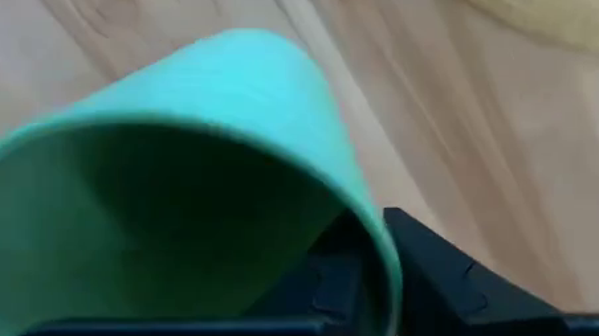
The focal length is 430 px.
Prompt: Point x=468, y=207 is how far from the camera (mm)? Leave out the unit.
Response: 216

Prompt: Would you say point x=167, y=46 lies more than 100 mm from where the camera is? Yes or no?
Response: Yes

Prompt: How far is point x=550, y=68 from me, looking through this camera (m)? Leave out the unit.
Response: 0.182

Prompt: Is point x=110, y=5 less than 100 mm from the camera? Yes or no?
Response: No

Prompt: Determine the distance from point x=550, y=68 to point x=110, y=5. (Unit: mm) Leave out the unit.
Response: 191

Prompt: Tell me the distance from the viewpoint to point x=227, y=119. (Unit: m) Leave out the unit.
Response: 0.071

